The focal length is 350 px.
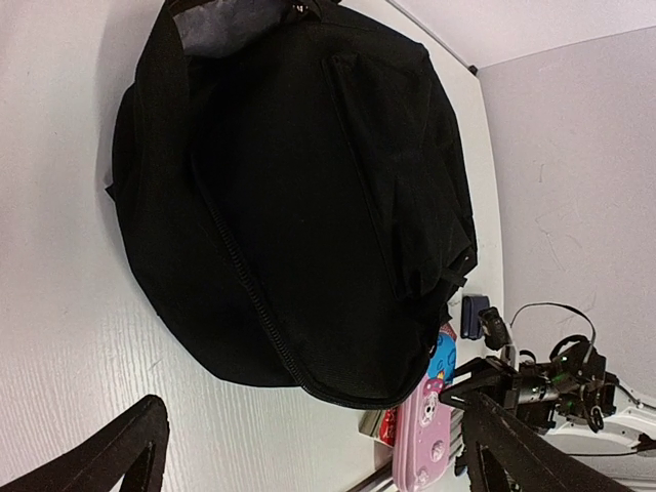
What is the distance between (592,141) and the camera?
599 mm

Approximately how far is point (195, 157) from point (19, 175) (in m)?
0.13

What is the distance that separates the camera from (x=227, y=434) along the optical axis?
0.25 meters

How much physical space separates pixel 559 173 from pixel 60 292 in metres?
0.89

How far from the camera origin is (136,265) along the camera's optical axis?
0.19 metres

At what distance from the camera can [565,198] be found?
65.8 centimetres

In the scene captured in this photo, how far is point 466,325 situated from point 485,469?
530mm

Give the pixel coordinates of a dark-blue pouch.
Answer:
(472, 317)

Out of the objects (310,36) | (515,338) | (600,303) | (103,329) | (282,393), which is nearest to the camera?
(103,329)

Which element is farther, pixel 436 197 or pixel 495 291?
pixel 495 291

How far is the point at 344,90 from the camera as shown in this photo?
27.6 cm

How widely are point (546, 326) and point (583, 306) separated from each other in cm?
10.2

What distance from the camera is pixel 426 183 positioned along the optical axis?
1.044 ft

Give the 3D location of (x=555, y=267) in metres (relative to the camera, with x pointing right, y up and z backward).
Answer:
(0.541, -0.063, -0.675)

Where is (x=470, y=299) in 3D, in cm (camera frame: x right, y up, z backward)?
(26.6, -10.6, -56.9)

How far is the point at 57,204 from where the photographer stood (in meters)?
0.18

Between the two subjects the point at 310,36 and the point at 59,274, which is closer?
the point at 59,274

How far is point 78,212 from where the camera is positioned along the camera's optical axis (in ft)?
0.64
